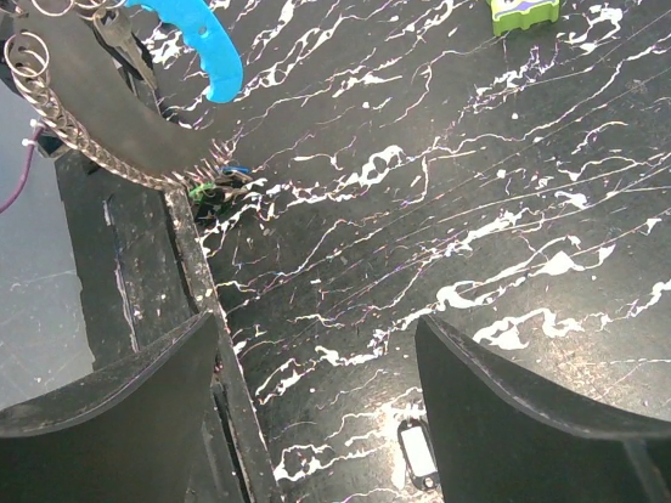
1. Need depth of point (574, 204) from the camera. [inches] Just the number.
13.3
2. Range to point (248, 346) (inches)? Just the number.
15.7
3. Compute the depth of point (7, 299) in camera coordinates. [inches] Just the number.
20.9
